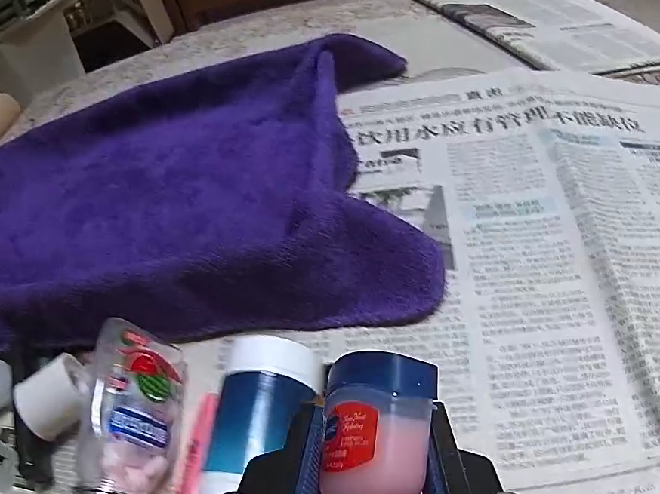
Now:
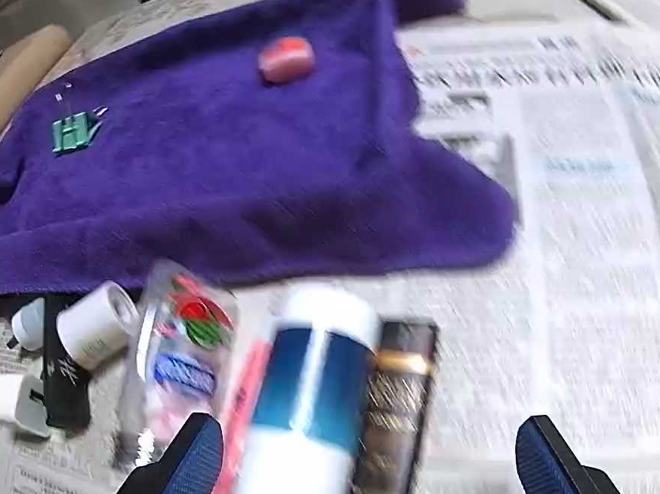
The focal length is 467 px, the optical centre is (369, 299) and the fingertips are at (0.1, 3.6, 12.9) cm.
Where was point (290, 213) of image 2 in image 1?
[229, 275]
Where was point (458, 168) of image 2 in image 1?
[385, 223]
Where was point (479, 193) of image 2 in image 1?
[406, 245]
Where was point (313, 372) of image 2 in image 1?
[261, 416]
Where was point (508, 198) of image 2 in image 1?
[436, 246]
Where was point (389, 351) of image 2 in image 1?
[333, 395]
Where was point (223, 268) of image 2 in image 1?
[169, 327]
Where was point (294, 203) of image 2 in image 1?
[232, 266]
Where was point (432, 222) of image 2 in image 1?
[362, 277]
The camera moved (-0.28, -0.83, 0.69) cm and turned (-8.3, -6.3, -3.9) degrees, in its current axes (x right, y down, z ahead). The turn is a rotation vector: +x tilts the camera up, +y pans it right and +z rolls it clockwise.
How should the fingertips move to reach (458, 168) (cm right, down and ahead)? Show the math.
Same point in image 1: (385, 223)
Lens distortion: too large to triangulate
Depth ≈ 17.2 cm
Right of the camera ≈ 3.4 cm
Down from the camera ≈ -5.1 cm
From the fingertips = (right, down, depth) - fingertips = (3.4, -5.1, 17.2) - (0.1, 3.6, 12.9) = (3.3, -8.7, 4.3) cm
Would the fingertips close on that exact spot? no
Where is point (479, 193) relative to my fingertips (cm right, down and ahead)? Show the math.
Same point in image 1: (406, 245)
Lens distortion: too large to triangulate
Depth ≈ 17.5 cm
Right of the camera ≈ 4.3 cm
Down from the camera ≈ -4.2 cm
From the fingertips = (right, down, depth) - fingertips = (4.3, -4.2, 17.5) - (0.1, 3.6, 12.9) = (4.2, -7.8, 4.6) cm
Would the fingertips close on that exact spot? no
